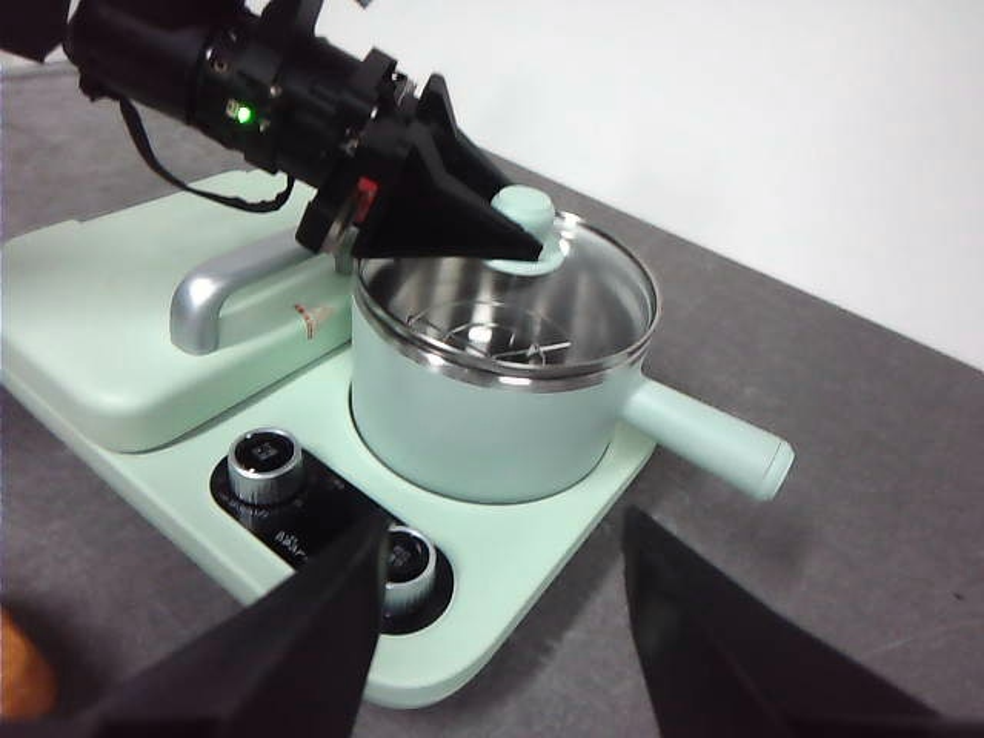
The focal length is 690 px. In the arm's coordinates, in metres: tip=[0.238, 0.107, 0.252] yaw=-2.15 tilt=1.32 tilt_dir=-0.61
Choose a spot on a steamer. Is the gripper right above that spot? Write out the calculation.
Steamer: at (478, 417)
Where the gripper would land: below the image
Error right in the image: about 0.002 m
Error up in the image: about 0.161 m
Image right, in the arm's axes = (cos(yaw), sin(yaw)) = (cos(-2.15), sin(-2.15)) = (-0.547, -0.837)
Image up, in the arm's axes = (-sin(yaw), cos(yaw)) = (0.837, -0.547)
Move = error right * image right + error up * image up = 0.002 * (-0.547, -0.837) + 0.161 * (0.837, -0.547) = (0.134, -0.090) m
Target = tip + move = (0.238, 0.107) + (0.134, -0.090) = (0.372, 0.017) m
Length of the move = sqrt(0.134^2 + (-0.090)^2) = 0.161 m
Lined up (within 0.02 m)? 0.161 >= 0.02, so no
